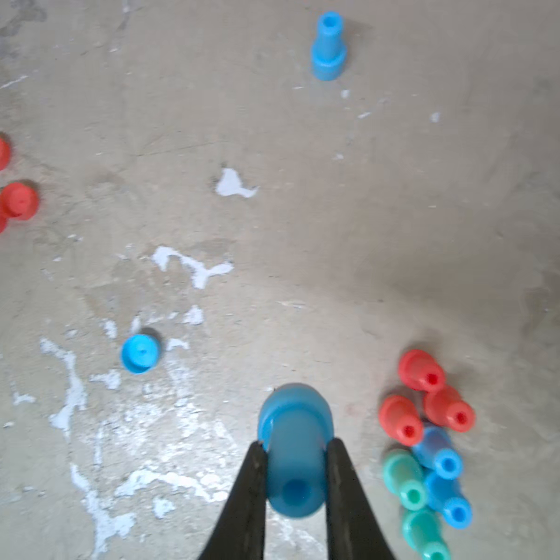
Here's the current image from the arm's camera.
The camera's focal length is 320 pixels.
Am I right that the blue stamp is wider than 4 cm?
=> no
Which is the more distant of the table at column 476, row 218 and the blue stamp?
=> the table
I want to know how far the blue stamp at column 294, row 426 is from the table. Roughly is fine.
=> 22 cm
